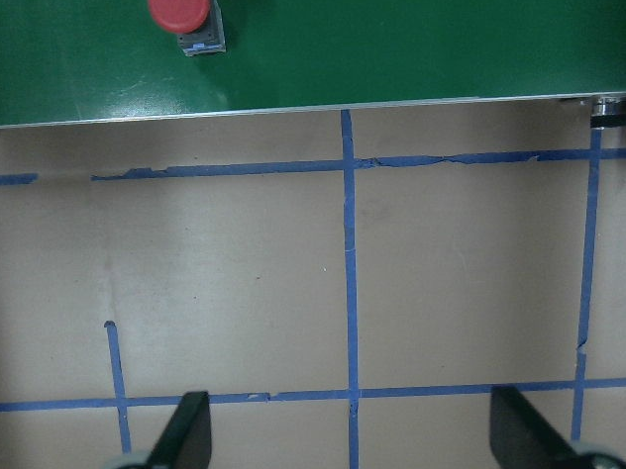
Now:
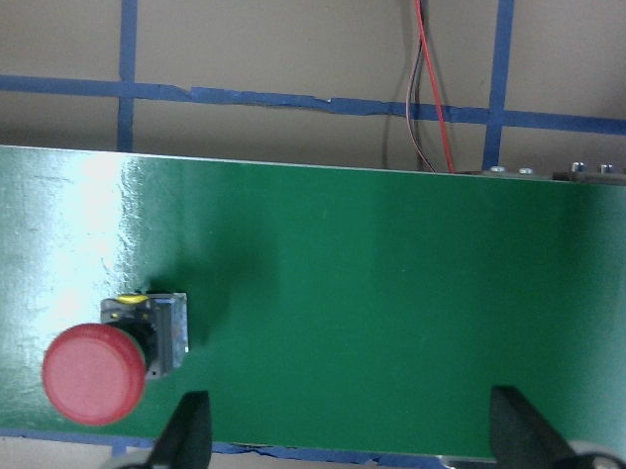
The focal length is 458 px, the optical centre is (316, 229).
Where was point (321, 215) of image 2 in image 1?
out of view
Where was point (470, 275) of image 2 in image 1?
out of view
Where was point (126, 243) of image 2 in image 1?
out of view
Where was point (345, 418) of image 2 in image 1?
[542, 74]
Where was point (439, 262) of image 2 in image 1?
out of view
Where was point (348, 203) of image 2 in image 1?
out of view
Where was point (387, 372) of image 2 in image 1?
[569, 38]
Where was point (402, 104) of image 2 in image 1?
out of view
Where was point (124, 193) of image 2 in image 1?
out of view
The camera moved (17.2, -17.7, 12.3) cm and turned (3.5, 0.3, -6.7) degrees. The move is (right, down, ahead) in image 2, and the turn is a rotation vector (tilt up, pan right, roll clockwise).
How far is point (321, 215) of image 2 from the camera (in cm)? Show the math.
Match in image 1: out of view, so can't triangulate
Estimated depth ~ 22.9 cm
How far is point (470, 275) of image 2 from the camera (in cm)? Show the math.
Match in image 1: out of view, so can't triangulate
Estimated depth ~ 23.2 cm
